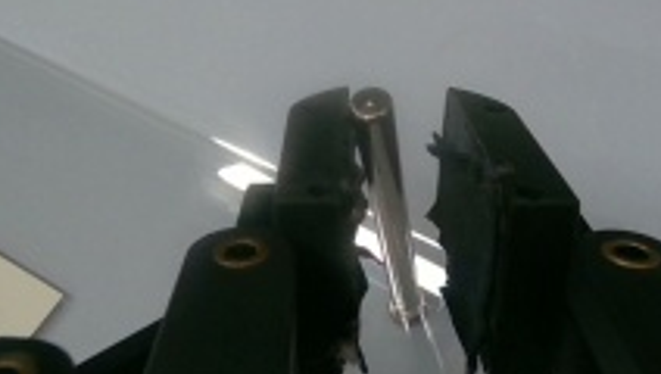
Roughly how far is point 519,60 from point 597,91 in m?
0.023

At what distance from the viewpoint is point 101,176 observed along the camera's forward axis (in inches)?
7.50

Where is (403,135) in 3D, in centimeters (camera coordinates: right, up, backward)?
(1.9, 1.4, -17.9)

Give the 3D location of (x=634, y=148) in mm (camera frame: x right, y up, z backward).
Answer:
(74, 10, -164)

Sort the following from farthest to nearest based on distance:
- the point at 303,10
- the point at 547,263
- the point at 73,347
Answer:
the point at 303,10 > the point at 73,347 > the point at 547,263

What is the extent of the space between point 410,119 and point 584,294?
4.67 inches

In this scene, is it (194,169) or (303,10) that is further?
(303,10)

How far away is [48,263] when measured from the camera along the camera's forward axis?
0.177 meters

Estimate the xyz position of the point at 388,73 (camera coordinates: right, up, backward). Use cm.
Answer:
(1.6, 3.3, -19.2)

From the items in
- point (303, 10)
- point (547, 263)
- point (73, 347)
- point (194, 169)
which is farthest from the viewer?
point (303, 10)

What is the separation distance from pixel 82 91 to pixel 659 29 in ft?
0.563

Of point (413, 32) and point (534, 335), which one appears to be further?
point (413, 32)

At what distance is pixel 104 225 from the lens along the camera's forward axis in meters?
0.180

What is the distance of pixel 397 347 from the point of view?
0.147 metres

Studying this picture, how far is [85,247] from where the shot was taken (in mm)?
177

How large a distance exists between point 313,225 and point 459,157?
0.079 ft

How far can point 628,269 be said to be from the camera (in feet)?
0.217

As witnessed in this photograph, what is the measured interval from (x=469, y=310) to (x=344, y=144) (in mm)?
26

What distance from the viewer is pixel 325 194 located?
7.8 centimetres

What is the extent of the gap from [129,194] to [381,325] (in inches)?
3.18

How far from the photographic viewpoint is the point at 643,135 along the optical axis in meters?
0.165

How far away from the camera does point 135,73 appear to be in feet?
0.694

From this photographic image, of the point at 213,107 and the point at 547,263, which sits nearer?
the point at 547,263
